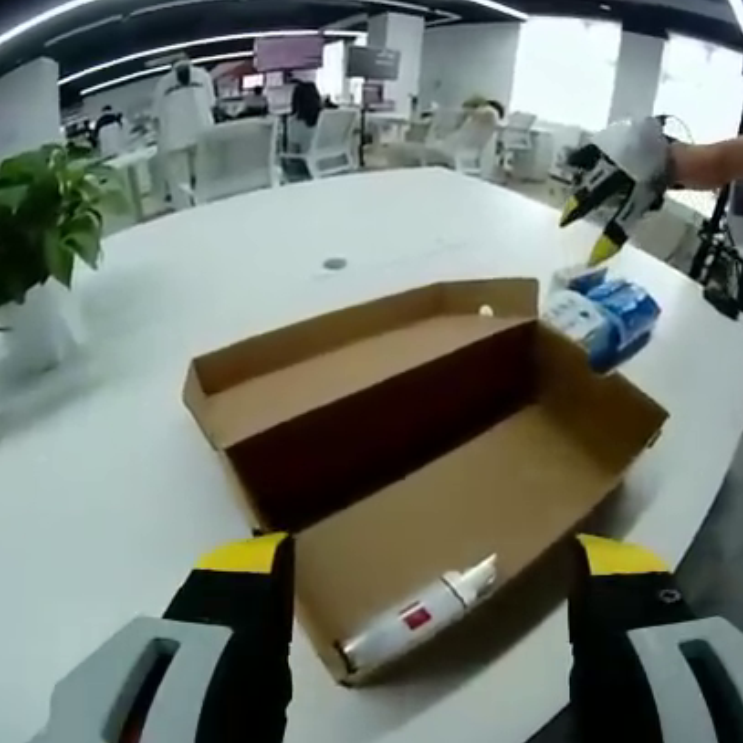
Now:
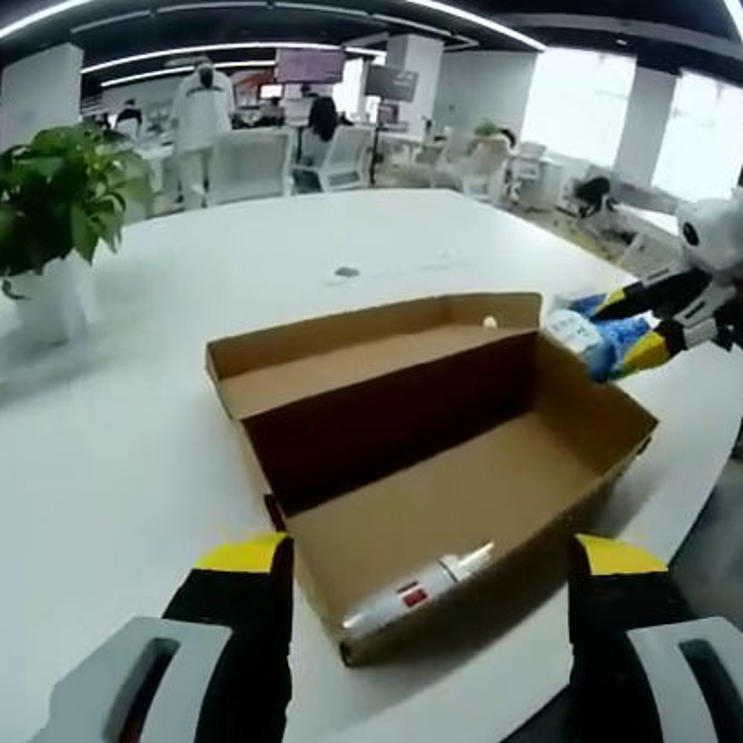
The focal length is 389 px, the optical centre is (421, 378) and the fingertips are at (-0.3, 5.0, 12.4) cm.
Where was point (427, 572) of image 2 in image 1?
[429, 590]
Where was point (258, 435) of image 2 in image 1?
[244, 462]
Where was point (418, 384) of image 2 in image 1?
[411, 388]
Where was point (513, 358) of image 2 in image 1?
[512, 350]
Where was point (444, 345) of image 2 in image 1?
[439, 342]
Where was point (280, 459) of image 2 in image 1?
[272, 478]
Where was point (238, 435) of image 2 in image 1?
[223, 463]
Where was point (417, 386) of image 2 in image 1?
[410, 390]
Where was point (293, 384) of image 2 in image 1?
[280, 398]
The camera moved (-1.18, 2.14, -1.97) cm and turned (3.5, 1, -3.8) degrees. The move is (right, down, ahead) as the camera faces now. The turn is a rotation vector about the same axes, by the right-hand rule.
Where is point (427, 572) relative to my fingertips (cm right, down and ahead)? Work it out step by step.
Same point in image 1: (429, 590)
Lens distortion: too large to triangulate
Depth by eye ≈ 22.8 cm
Right of the camera ≈ 0.4 cm
Down from the camera ≈ 12.5 cm
Offset = (right, down, depth) − fingertips = (0.4, 12.5, 22.8) − (-0.3, 5.0, 12.4) = (0.7, 7.5, 10.4) cm
If I closed now, would that point be between the fingertips? no
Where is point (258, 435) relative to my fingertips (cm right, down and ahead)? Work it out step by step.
Same point in image 1: (244, 462)
Lens distortion: significant, but it mostly cancels in the depth
Without the rotation = (244, 462) rotated by (-3.5, -1, 3.8) degrees = (227, 476)
Disparity in y = 476 − 435 = 41 px
Pixels from centre = 476 − 378 = 98 px
Depth = (focal length × move down − pixels from centre × move ahead) / disparity = (389 × 2.14 − 98 × (-1.97)) / 41 = (832.46 − (-193.06)) / 41 = 1025.52 / 41 = 25.0 cm
Right of the camera ≈ -11.3 cm
Down from the camera ≈ 3.9 cm
Offset = (right, down, depth) − fingertips = (-11.3, 3.9, 25.0) − (-0.3, 5.0, 12.4) = (-11.0, -1.1, 12.6) cm
If I closed now, would that point be between the fingertips? no
